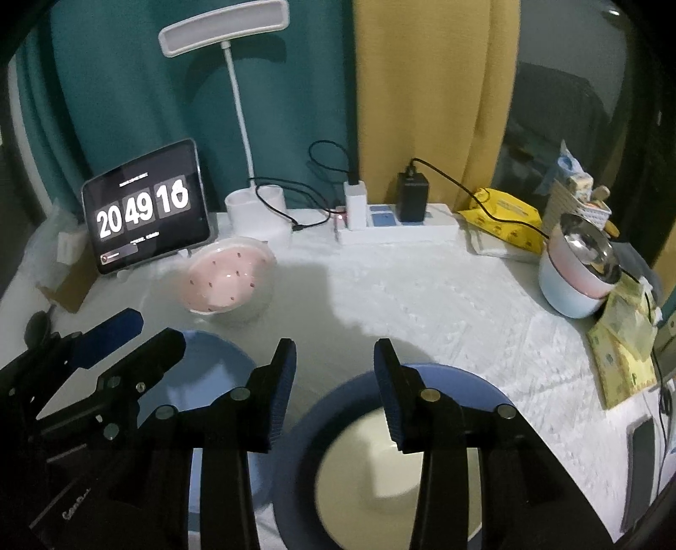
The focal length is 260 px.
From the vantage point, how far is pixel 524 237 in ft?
1.010

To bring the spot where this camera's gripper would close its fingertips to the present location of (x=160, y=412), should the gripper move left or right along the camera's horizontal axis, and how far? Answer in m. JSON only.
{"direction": "left", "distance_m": 0.058}

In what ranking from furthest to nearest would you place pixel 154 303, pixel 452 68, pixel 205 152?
1. pixel 205 152
2. pixel 154 303
3. pixel 452 68

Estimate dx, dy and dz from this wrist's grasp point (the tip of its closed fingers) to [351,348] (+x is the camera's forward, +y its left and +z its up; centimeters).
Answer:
(13.5, -1.7, -3.8)

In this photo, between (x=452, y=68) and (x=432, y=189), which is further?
(x=432, y=189)

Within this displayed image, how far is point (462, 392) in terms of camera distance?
6.11 inches

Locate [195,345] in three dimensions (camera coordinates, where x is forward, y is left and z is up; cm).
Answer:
(22.8, 13.8, -6.8)

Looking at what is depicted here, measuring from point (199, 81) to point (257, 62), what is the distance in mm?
96

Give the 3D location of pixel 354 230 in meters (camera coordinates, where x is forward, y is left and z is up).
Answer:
(0.364, -0.028, 0.065)

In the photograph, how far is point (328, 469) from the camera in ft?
0.433

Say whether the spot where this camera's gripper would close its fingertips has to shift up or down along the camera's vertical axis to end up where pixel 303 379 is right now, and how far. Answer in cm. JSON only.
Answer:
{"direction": "down", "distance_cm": 6.5}

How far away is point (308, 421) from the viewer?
0.470ft

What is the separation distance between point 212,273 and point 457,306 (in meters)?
0.311

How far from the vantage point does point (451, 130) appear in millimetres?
297

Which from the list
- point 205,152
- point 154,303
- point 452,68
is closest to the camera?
point 452,68

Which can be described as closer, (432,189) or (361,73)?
(361,73)

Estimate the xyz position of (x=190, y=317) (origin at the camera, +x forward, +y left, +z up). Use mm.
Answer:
(297, 186, -53)

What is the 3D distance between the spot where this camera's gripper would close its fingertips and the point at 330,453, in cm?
7.2

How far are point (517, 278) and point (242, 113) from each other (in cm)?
45.3

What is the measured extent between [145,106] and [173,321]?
0.365 m

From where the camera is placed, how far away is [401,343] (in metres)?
0.265

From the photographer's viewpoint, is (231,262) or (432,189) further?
(432,189)

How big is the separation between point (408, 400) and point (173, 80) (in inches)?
19.13

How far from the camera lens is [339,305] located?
0.304 metres

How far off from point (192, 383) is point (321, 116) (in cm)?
38.7

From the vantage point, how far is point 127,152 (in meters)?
0.330

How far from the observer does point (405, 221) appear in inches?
14.50
